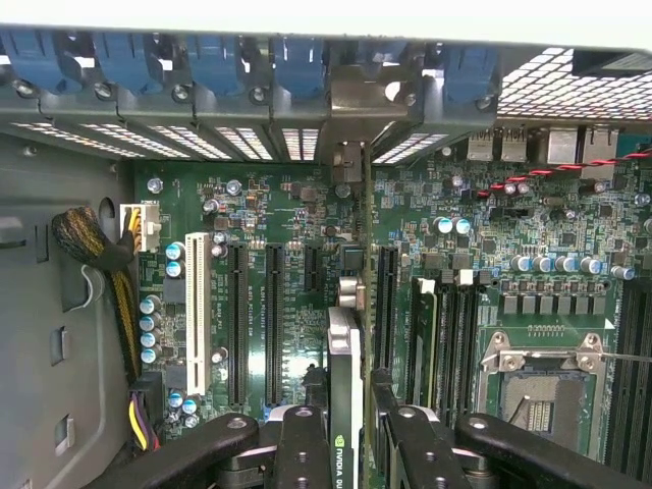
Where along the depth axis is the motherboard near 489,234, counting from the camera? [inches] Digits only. 8.8
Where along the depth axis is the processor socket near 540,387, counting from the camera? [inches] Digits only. 9.2
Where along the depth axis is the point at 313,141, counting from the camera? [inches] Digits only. 5.8
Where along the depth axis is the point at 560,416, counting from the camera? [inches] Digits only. 9.3
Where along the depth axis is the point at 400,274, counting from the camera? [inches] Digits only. 8.8
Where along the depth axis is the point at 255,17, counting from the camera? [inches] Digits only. 2.6
